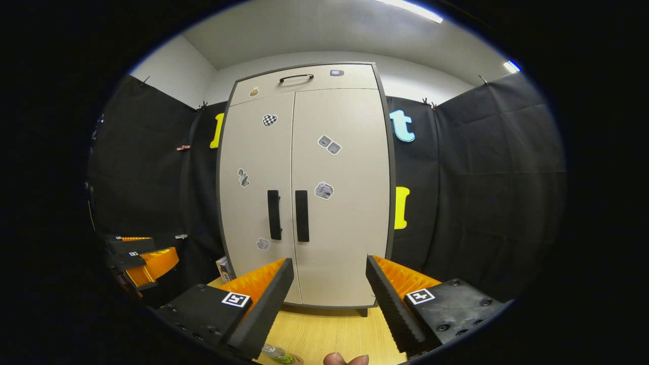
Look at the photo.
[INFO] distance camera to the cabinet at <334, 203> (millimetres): 393
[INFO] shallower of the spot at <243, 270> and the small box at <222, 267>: spot at <243, 270>
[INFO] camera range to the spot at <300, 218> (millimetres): 375
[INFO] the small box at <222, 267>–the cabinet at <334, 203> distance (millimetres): 595
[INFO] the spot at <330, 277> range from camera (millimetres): 398
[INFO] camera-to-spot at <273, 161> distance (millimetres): 405
